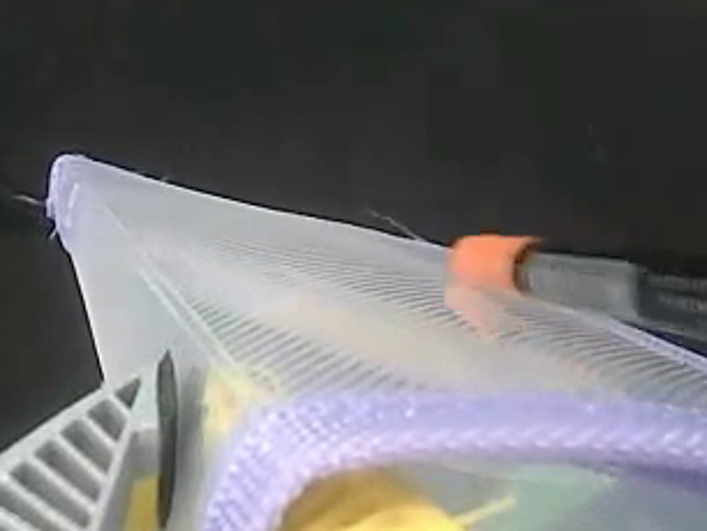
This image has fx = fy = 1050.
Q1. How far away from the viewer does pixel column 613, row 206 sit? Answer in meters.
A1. Depth: 0.349 meters.

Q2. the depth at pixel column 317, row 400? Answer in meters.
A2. Around 0.111 meters.

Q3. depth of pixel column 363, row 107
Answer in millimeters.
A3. 330 millimeters from the camera.

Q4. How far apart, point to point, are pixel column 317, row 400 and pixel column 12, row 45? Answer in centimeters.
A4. My estimate is 22.6 centimeters.

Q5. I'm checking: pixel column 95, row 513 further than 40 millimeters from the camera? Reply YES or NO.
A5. YES

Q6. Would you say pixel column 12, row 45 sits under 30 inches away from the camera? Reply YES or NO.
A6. YES

